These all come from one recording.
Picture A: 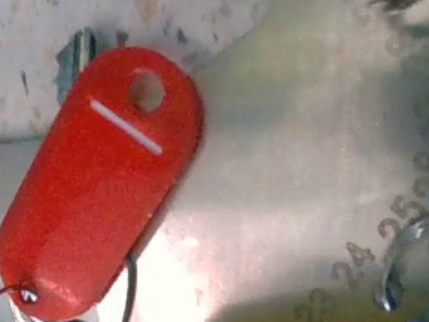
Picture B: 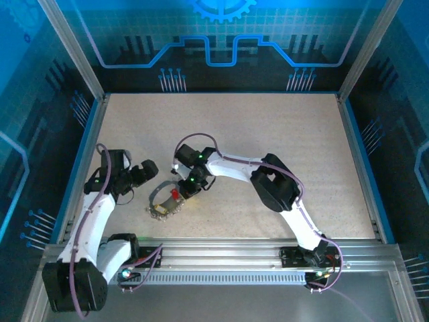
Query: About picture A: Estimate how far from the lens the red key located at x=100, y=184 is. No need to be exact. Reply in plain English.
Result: The distance from the camera to the red key located at x=100, y=184 is 9 cm.
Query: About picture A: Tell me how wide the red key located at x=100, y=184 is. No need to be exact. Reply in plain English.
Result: The red key located at x=100, y=184 is approximately 2 cm in width.
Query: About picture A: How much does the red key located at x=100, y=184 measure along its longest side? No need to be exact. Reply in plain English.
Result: The estimate for the length of the red key located at x=100, y=184 is 5 cm.
